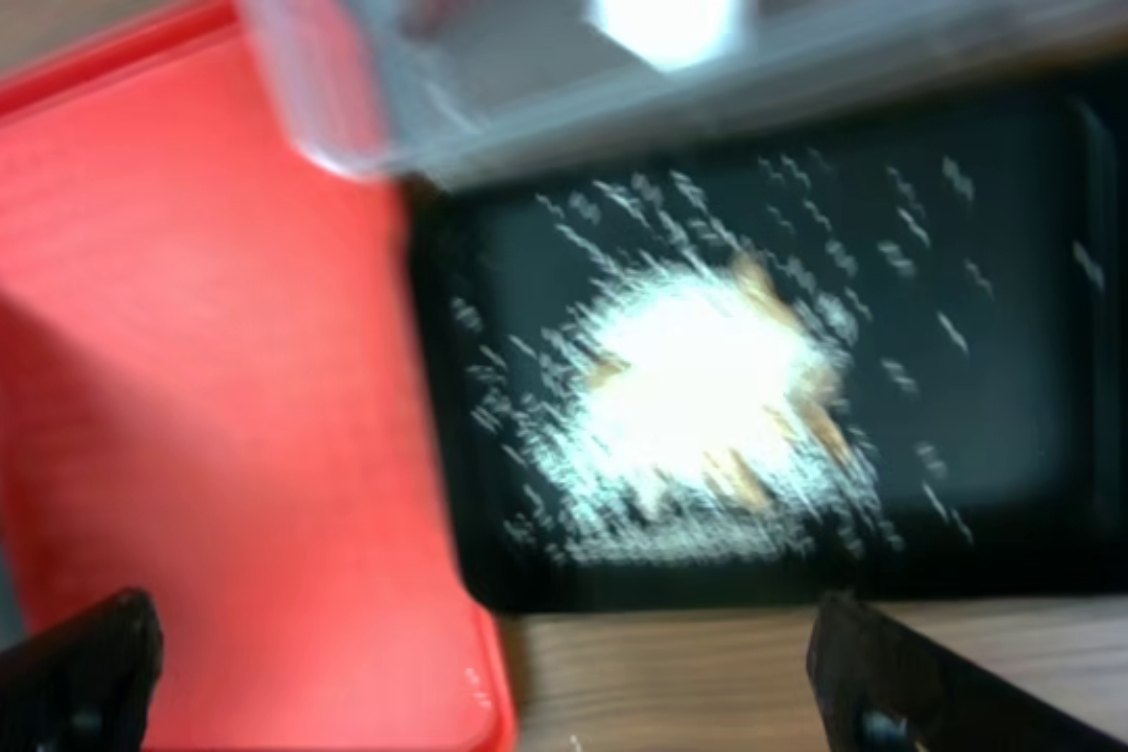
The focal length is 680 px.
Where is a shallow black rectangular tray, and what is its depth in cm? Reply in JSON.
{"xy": [1030, 410], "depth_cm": 25.9}
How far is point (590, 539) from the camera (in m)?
0.318
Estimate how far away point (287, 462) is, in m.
0.355
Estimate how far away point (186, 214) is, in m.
0.342
